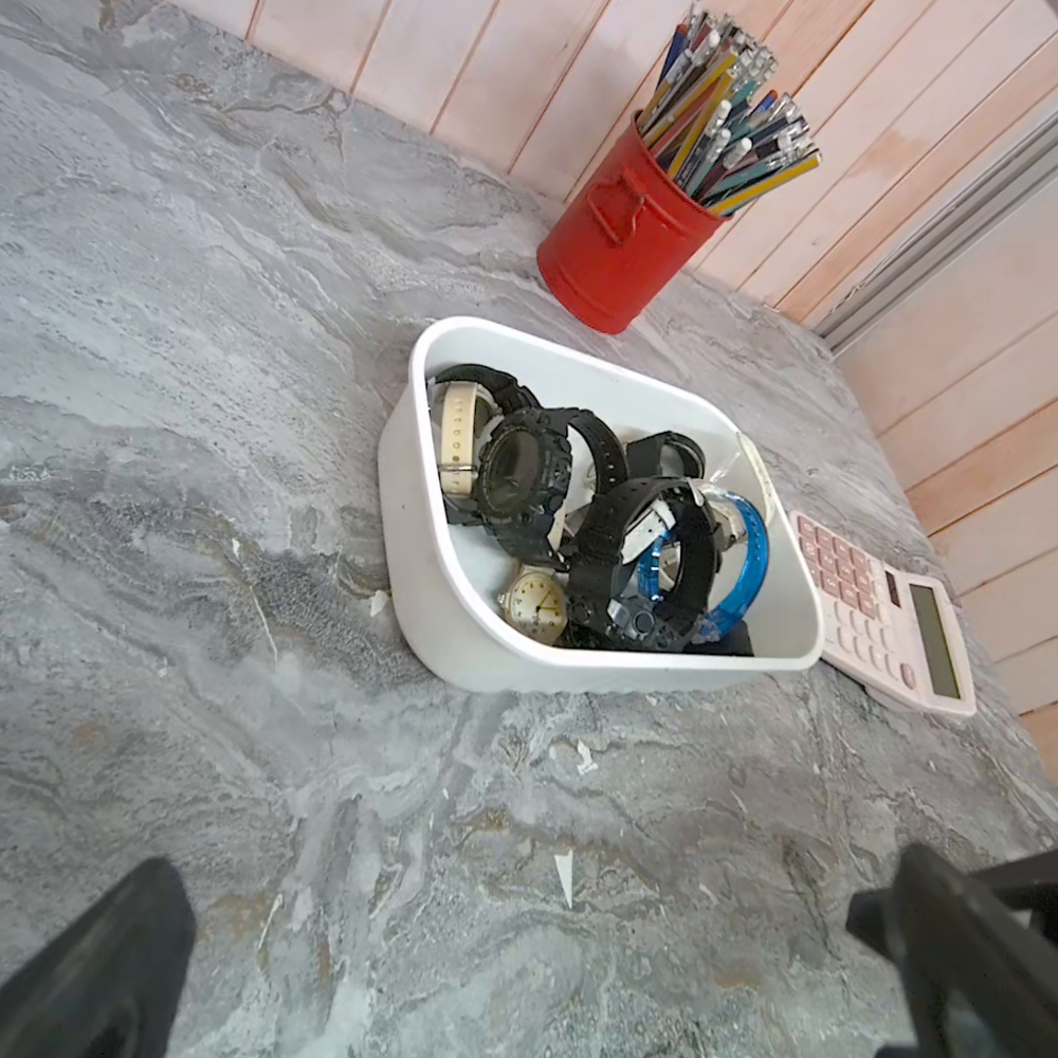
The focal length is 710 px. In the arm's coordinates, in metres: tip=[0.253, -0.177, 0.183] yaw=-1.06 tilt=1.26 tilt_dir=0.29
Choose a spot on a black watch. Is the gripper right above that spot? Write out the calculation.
Black watch: at (631, 620)
Where the gripper would land: (199, 1026)
Offset right in the image ≈ 0.124 m
Offset up in the image ≈ 0.136 m
Image right, in the arm's axes = (cos(yaw), sin(yaw)) = (cos(-1.06), sin(-1.06)) = (0.489, -0.872)
Image up, in the arm's axes = (-sin(yaw), cos(yaw)) = (0.872, 0.489)
Move = offset right * image right + offset up * image up = 0.124 * (0.489, -0.872) + 0.136 * (0.872, 0.489) = (0.179, -0.042) m
New position = tip + move = (0.253, -0.177) + (0.179, -0.042) = (0.432, -0.219) m
Distance to move = sqrt(0.179^2 + (-0.042)^2) = 0.184 m
Lined up (within 0.02 m)? 0.184 >= 0.02, so no
